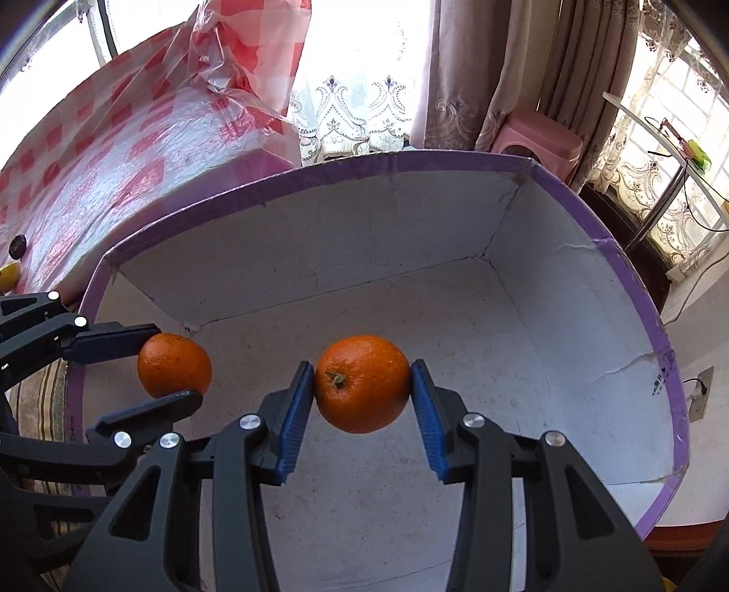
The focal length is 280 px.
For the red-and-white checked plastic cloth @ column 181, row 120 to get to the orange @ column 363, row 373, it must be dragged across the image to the right.
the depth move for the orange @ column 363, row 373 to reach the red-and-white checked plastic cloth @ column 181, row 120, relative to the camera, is farther
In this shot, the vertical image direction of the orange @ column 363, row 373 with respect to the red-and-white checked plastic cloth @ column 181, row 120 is down.
